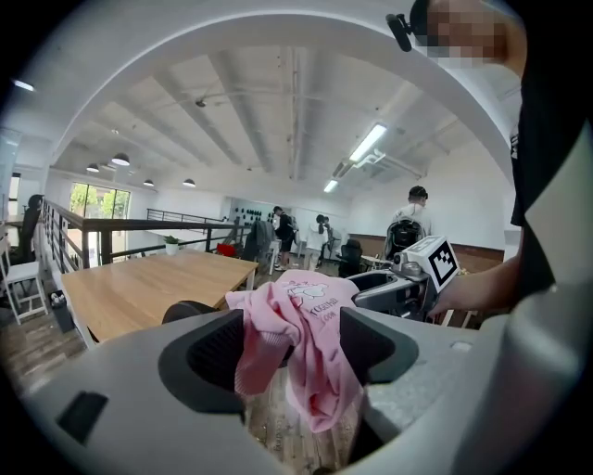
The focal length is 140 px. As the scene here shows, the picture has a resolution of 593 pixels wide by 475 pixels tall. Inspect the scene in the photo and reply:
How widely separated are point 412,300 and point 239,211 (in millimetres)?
5777

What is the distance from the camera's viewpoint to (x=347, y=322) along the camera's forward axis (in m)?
0.077

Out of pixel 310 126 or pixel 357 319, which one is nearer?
pixel 357 319

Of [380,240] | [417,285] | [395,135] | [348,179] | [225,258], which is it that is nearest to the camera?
[417,285]

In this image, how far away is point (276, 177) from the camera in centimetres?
524.8

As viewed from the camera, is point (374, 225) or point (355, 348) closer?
point (355, 348)

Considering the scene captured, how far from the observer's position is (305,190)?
5293mm

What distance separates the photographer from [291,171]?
16.242 ft

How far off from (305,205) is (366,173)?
246.7cm

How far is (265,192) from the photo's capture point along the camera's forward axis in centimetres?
524.6

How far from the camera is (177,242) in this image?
101.4 cm

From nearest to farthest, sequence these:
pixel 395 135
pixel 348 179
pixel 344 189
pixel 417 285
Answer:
pixel 417 285 < pixel 395 135 < pixel 348 179 < pixel 344 189

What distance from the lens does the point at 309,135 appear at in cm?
294.2

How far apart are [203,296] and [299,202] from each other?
5.063 m

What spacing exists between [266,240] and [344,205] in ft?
14.038

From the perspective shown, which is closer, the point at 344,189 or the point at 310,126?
the point at 310,126

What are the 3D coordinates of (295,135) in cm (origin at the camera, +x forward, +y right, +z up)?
(284.7, -0.7, 241.2)

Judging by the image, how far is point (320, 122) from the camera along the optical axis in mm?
2428

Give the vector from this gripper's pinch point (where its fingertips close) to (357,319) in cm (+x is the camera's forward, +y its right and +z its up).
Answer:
(-4.2, 2.6, 0.9)

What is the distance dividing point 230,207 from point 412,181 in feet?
19.298

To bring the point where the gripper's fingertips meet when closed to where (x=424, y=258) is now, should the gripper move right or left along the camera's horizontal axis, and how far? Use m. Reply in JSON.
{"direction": "right", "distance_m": 0.177}

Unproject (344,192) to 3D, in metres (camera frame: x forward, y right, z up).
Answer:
(5.181, 1.912, 1.823)

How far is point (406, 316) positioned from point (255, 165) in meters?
6.079

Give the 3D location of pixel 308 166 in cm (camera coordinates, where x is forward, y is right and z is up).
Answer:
(447.6, 43.4, 248.3)

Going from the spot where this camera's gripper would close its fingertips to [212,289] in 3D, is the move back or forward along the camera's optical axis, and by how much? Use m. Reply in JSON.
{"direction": "forward", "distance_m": 0.542}

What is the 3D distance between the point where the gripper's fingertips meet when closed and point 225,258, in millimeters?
1326

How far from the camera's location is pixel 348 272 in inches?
111.31
